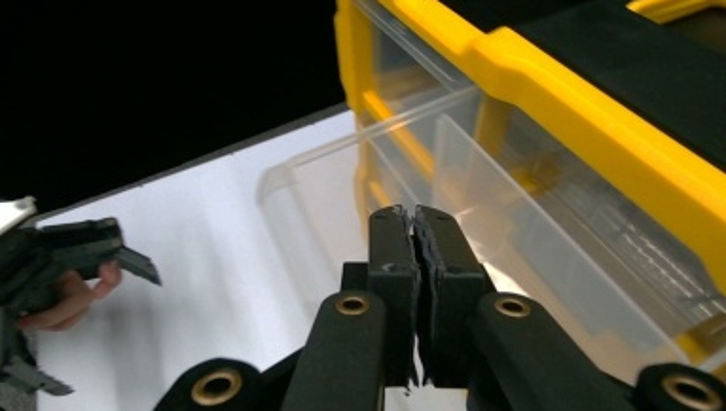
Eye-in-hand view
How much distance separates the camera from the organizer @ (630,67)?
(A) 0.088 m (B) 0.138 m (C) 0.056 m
(B) 0.138 m

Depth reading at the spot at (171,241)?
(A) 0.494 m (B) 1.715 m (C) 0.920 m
(A) 0.494 m

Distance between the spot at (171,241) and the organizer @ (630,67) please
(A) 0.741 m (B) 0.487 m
(B) 0.487 m

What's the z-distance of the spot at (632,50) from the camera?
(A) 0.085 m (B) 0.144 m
(B) 0.144 m

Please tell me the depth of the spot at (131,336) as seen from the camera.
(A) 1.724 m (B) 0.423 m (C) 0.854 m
(B) 0.423 m

